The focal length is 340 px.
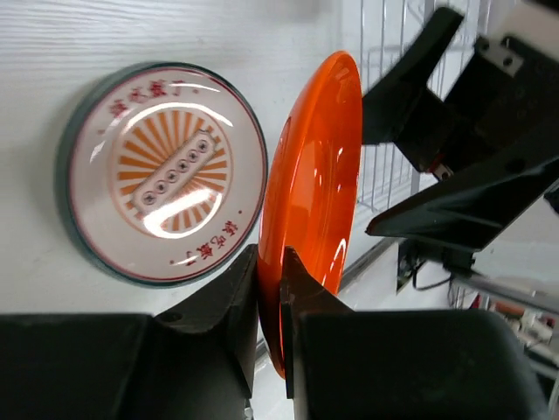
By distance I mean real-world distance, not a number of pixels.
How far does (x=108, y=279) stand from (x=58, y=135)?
11.6 centimetres

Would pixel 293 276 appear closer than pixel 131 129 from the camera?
Yes

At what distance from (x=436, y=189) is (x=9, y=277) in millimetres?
275

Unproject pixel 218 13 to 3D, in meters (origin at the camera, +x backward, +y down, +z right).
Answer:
(-0.294, -0.174, -0.055)

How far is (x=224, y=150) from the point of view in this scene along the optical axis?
1.040ft

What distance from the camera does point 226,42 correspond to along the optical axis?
306mm

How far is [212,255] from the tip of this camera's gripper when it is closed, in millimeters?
184

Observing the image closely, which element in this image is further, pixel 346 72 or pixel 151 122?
pixel 151 122

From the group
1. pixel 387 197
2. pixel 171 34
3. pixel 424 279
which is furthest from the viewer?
pixel 424 279

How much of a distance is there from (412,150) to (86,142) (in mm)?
235

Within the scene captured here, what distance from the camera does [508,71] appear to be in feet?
0.67

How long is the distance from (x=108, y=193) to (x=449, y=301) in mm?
1073

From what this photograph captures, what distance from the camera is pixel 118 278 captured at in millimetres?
258

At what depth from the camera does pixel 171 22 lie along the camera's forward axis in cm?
26.6

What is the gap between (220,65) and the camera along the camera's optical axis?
306 millimetres

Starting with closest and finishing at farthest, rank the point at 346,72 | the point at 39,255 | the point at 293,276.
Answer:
the point at 293,276
the point at 346,72
the point at 39,255

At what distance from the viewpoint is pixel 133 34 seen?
248mm

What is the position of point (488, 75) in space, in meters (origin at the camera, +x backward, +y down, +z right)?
(-0.220, -0.091, 0.135)

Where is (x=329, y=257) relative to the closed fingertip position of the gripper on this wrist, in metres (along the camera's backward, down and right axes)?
(-0.071, 0.011, 0.037)

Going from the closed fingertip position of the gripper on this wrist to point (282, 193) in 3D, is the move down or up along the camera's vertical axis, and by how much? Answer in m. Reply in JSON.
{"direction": "up", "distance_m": 0.023}

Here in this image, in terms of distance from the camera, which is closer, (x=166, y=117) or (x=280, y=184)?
(x=280, y=184)

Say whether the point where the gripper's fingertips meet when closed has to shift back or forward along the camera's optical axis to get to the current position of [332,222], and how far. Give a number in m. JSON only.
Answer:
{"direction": "forward", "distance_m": 0.076}

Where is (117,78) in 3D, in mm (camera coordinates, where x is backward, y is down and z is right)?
(-229, -92, -111)

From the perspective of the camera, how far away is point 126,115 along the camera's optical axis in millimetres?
245

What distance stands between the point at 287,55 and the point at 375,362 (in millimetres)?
379

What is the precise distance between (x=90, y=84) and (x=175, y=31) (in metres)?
0.08

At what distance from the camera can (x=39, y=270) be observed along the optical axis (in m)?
0.24
